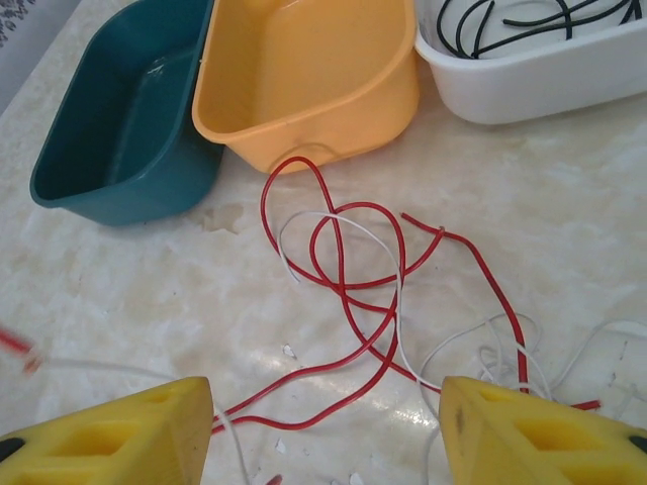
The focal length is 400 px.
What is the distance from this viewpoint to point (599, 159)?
0.733 feet

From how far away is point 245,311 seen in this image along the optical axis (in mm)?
276

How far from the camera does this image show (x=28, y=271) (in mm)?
398

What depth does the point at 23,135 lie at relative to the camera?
536 millimetres

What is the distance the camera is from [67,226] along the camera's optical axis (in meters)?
0.404

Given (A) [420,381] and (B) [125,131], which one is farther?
(B) [125,131]

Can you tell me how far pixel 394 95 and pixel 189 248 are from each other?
0.644ft

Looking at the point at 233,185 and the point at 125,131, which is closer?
the point at 233,185

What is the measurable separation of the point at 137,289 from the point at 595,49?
34.0 centimetres

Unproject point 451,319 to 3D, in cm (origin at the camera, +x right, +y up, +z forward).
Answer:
(7.1, -4.0, 22.0)

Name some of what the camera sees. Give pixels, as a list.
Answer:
- white cable (400, 304)

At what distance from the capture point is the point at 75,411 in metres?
0.298

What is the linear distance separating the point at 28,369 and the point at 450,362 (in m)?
0.347

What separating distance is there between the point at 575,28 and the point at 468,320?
0.209 metres

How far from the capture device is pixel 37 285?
0.382m

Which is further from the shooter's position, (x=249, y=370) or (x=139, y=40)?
(x=139, y=40)

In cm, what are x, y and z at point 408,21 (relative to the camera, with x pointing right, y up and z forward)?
(4.9, 13.0, 22.9)

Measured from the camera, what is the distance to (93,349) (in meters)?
0.317
